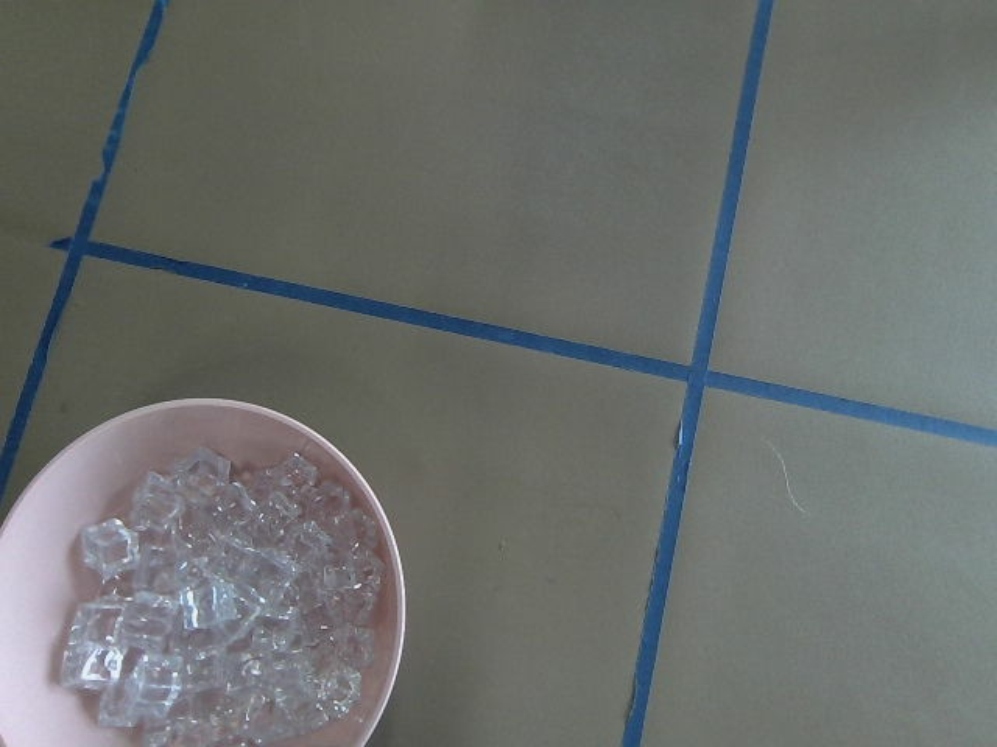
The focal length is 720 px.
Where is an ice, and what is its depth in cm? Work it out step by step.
Location: (109, 543)
Edges: (84, 557), (137, 539)
Span in pixels = sqrt((137 - 84)^2 + (557 - 539)^2) = 56 px
Real span: about 2.9 cm
Depth = focal length * real span / span in pixels = 720 * 2.9 / 56 = 37.3 cm
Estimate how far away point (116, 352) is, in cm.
45.4
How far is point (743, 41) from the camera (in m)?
0.483
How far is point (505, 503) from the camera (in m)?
0.435
